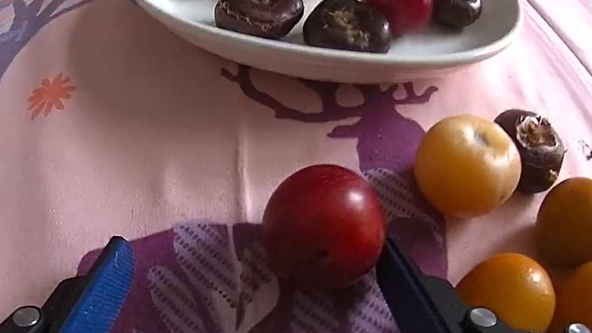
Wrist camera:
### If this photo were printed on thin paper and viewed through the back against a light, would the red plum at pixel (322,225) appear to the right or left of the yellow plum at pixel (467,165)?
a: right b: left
a

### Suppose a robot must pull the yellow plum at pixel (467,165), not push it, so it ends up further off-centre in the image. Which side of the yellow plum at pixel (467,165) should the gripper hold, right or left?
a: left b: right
b

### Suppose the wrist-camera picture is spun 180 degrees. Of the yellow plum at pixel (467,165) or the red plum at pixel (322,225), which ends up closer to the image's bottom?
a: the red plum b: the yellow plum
b

